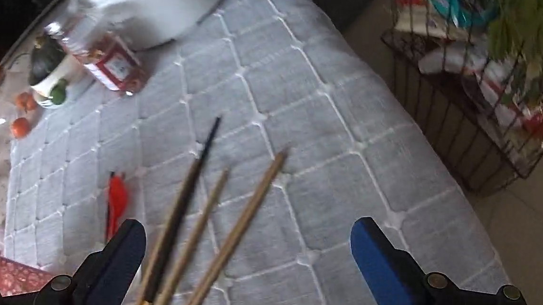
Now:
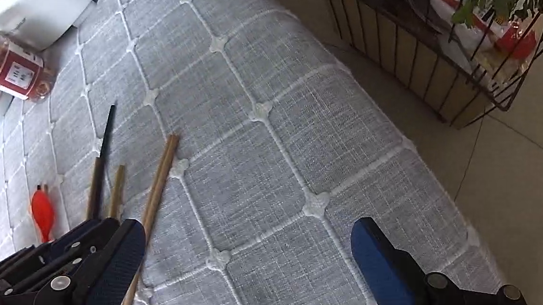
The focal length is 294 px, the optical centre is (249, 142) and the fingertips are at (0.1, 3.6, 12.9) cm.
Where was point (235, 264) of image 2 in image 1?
[322, 261]
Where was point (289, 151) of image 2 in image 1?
[378, 179]
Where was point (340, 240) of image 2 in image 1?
[409, 247]
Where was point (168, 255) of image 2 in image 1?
[258, 251]
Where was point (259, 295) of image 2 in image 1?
[339, 288]
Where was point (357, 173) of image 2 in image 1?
[425, 200]
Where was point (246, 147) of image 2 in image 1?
[344, 172]
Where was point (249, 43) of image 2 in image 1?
[351, 94]
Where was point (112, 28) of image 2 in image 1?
[220, 52]
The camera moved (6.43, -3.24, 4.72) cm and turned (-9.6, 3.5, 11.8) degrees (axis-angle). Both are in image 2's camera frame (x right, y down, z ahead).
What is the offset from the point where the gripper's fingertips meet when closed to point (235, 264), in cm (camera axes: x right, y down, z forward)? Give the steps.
Match in image 1: (322, 261)
Lens distortion: too large to triangulate
Depth by eye ≈ 16.8 cm
Right of the camera ≈ -0.9 cm
Down from the camera ≈ 7.4 cm
Offset = (right, down, depth) - fingertips = (-0.9, 7.4, 16.8) - (0.1, 3.6, 12.9) = (-1.0, 3.8, 3.9) cm
If I closed now, would that point be between the fingertips? no
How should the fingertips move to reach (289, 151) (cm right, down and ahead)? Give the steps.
Match in image 1: (378, 179)
Lens distortion: too large to triangulate
Depth by eye ≈ 17.3 cm
Right of the camera = (x - centre x) · depth / focal length = (289 - 249) · 17.3 / 294 = 2.4 cm
Down from the camera = (y - centre y) · depth / focal length = (151 - 142) · 17.3 / 294 = 0.5 cm
Offset = (right, down, depth) - fingertips = (2.4, 0.5, 17.3) - (0.1, 3.6, 12.9) = (2.3, -3.1, 4.4) cm
If I closed now, would that point be between the fingertips? no
